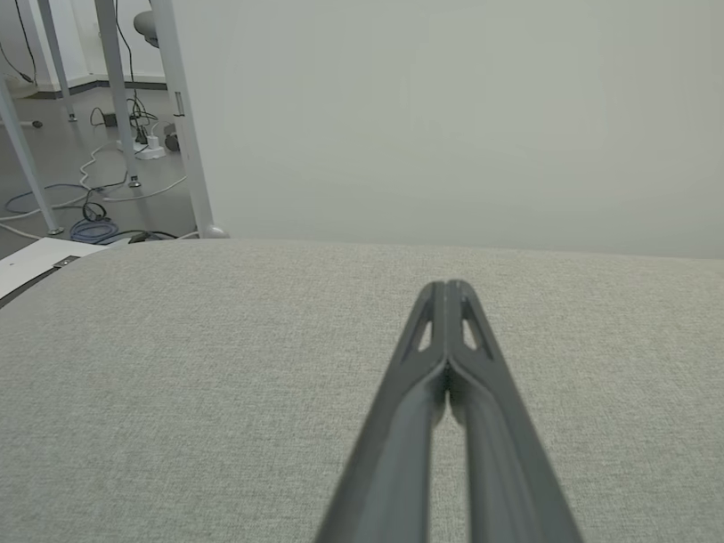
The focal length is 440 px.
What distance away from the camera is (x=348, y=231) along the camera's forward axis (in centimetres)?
74.0

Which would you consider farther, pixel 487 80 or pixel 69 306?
pixel 487 80

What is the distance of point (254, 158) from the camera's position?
0.695 metres

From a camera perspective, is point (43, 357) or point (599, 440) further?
point (43, 357)

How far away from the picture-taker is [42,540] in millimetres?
224

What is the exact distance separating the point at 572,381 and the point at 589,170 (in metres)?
0.457

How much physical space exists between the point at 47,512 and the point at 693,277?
0.539m

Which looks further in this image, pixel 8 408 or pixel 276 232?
pixel 276 232

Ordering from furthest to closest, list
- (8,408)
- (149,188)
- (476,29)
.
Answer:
(149,188) > (476,29) > (8,408)

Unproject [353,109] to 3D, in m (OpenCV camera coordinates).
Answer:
(-0.012, -0.233, 0.629)

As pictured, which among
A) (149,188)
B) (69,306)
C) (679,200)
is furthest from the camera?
(149,188)

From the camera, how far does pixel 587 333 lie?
0.321 m

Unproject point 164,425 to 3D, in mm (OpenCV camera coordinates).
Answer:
(-116, 91, 276)

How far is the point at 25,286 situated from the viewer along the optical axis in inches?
30.06

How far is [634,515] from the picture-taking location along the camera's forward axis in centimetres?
20.5

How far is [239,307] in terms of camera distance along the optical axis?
1.215ft

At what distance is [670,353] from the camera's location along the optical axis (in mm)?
296

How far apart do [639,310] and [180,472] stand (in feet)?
1.180

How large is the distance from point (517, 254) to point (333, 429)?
0.287m

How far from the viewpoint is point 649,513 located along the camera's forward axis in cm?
20.5

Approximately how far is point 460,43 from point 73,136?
2.143 meters

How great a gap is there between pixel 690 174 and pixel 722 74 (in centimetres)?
14.7

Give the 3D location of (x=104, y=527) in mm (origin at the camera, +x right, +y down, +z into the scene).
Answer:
(-125, 125, 228)
